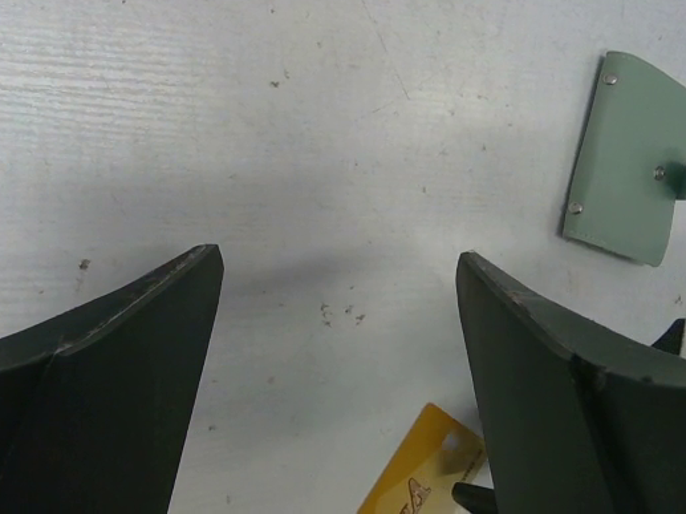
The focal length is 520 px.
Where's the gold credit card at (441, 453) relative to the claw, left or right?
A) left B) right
B) right
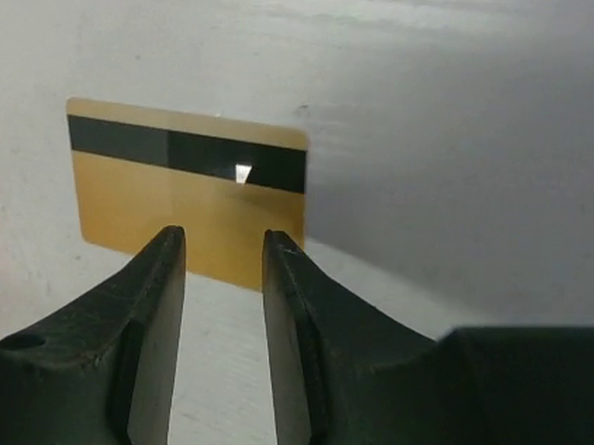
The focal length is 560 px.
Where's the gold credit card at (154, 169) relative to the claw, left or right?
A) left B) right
A) left
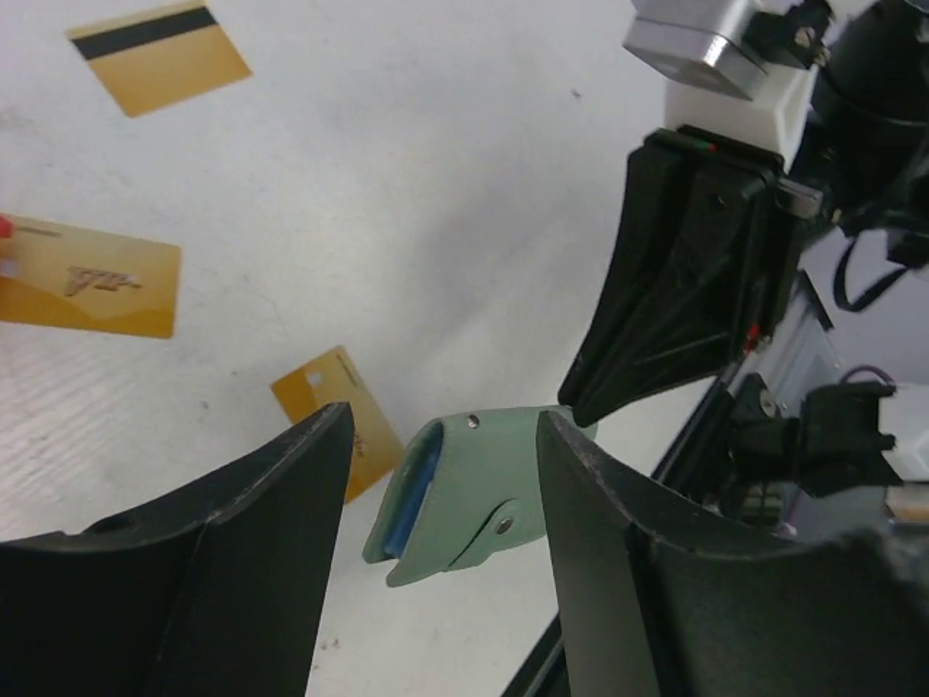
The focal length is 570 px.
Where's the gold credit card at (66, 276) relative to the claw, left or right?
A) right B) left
B) left
